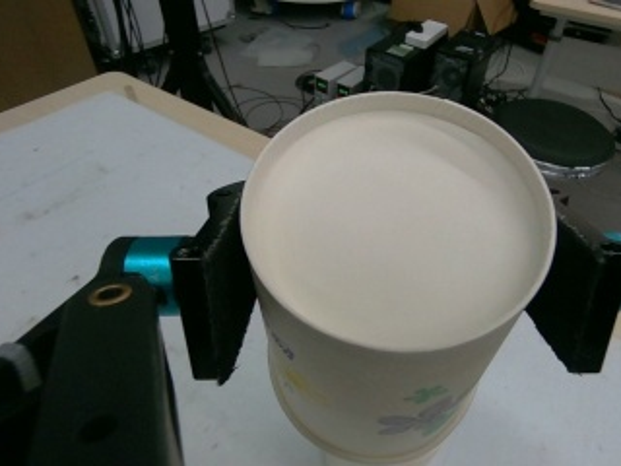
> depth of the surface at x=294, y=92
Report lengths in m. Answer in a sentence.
The distance from the camera to the surface at x=294, y=92 is 2.084 m.
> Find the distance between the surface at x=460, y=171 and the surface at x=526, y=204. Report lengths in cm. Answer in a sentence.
The real-world distance between the surface at x=460, y=171 and the surface at x=526, y=204 is approximately 1.5 cm.
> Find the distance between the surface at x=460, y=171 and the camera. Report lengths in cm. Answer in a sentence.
From the lens, the surface at x=460, y=171 is about 9.0 cm away.
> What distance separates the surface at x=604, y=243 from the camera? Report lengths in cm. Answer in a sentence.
The surface at x=604, y=243 lies at roughly 7.4 cm from the camera.
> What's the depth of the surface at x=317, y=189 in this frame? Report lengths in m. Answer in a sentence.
The distance between the lens and the surface at x=317, y=189 is 0.090 m.
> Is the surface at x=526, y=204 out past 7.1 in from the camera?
No
